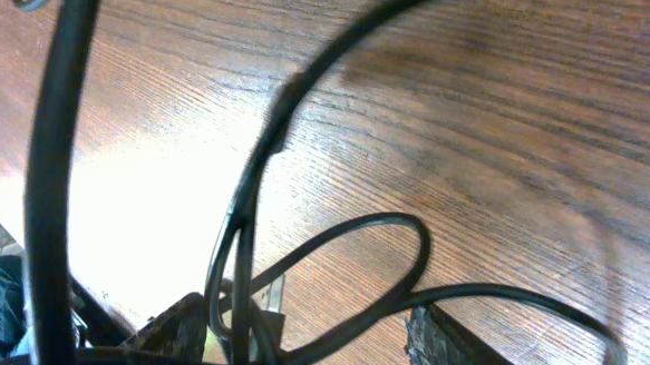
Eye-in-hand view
<question>What distance separates the spot at pixel (459, 3) from the camera?</question>
<answer>10.0 cm or so.</answer>
<question>Where along the depth axis is the spot at pixel (139, 76), counting from the camera?</question>
<answer>19.8 cm, roughly.</answer>
<question>The spot at pixel (155, 214) or the spot at pixel (466, 35), farther from camera?</question>
<answer>The spot at pixel (155, 214) sits farther back.</answer>
<question>Camera distance of the spot at pixel (449, 59)?</question>
<answer>It's roughly 10.7 cm from the lens.</answer>
<question>Distance of the spot at pixel (552, 121) from the lens?</question>
<answer>I'd say 9.8 cm.</answer>
<question>Depth estimate for the spot at pixel (636, 98), please.</question>
<answer>8.7 cm from the camera.</answer>
